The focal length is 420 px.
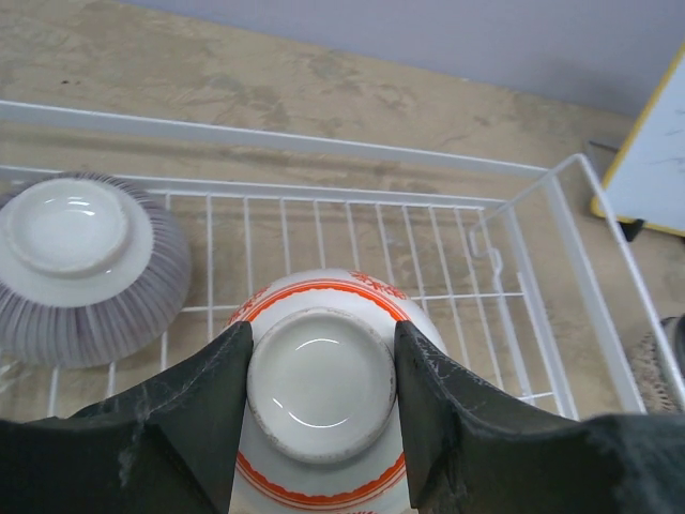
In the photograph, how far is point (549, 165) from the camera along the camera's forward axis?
1.756 ft

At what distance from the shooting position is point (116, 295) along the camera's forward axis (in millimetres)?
205

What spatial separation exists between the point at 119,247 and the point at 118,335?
4.6 centimetres

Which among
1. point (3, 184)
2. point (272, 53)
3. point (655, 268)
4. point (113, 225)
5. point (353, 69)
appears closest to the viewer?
point (113, 225)

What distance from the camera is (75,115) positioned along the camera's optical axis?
21.0 centimetres

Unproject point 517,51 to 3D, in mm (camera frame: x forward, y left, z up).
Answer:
(522, -215, 264)

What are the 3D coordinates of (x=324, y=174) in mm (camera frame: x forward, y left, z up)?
(391, 22, 81)

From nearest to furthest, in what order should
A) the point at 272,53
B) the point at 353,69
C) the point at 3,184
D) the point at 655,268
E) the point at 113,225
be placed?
the point at 113,225, the point at 3,184, the point at 272,53, the point at 353,69, the point at 655,268

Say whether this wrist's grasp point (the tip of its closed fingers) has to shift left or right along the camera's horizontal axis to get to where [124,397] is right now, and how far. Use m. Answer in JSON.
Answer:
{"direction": "left", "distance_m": 0.036}

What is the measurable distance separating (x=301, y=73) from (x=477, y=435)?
440 millimetres

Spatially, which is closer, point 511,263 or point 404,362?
point 404,362

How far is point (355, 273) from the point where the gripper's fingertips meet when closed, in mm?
37

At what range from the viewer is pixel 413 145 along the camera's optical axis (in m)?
0.455

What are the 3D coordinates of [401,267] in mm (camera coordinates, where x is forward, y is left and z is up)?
(381, -49, -6)

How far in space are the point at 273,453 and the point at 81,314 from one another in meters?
0.125

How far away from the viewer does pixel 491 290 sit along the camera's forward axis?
0.412m

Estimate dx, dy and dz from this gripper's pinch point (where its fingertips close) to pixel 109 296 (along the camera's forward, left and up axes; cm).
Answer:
(5.5, 10.9, 0.7)

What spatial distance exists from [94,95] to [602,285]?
21.52 inches

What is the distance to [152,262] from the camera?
22.2 cm

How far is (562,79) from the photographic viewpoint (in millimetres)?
577

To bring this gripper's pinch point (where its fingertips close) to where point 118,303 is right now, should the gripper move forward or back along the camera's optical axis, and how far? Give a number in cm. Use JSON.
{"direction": "forward", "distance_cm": 5.9}

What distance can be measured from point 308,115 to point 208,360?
353 millimetres

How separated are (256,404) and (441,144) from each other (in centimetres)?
40.7

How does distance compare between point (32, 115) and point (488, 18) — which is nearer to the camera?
point (32, 115)

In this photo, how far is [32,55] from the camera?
0.330 m

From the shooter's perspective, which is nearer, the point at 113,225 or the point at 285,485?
the point at 285,485

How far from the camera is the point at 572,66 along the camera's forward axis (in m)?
0.560
